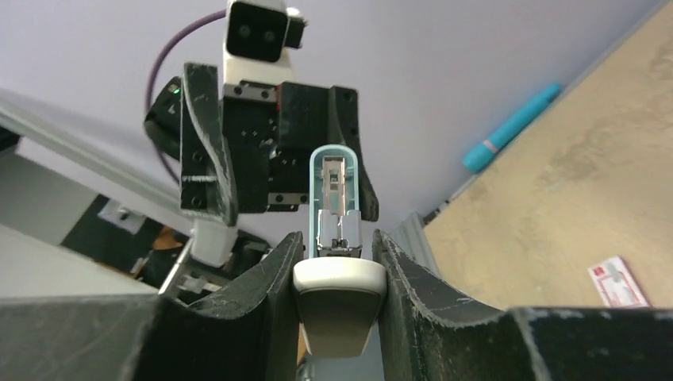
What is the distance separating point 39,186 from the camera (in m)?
2.83

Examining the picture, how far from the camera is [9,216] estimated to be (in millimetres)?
2548

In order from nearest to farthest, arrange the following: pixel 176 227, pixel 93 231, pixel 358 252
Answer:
pixel 358 252 → pixel 176 227 → pixel 93 231

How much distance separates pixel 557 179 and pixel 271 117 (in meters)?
0.50

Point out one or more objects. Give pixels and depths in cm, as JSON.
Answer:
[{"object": "blue cylinder", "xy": [514, 127], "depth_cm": 70.2}]

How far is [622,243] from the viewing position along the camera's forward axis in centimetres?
42.9

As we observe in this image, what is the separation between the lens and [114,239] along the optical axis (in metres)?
1.09

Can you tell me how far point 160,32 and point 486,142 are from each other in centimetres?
66.5

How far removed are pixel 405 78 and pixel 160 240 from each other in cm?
107.8

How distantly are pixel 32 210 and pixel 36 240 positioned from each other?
354mm

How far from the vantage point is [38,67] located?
0.63 metres

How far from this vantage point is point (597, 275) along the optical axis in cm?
42.3

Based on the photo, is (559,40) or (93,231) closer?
(559,40)

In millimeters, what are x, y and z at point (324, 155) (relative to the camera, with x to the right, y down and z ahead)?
(-7, -16, 135)

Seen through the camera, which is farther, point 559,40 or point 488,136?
point 488,136

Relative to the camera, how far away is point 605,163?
0.50 m

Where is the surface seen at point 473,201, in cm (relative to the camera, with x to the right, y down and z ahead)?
(26.5, 1.2, 69.9)

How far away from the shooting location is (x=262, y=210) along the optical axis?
25.3cm
